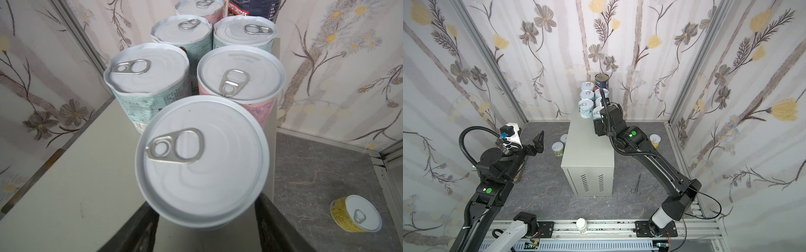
the surface at (129, 161) distance to camera	14.3 cm.
proximity winner the surface at (192, 42) vs the yellow can located at (354, 213)	The surface at (192, 42).
closest between the surface at (105, 168) and the surface at (43, 53)	The surface at (105, 168).
Distance (the surface at (105, 168), the yellow can located at (354, 213))	55.0 cm.
depth to the surface at (44, 22)	46.6 cm.
deeper of the surface at (155, 88) and the surface at (291, 127)	The surface at (291, 127).
the surface at (291, 127) distance from the surface at (129, 161)	61.6 cm.
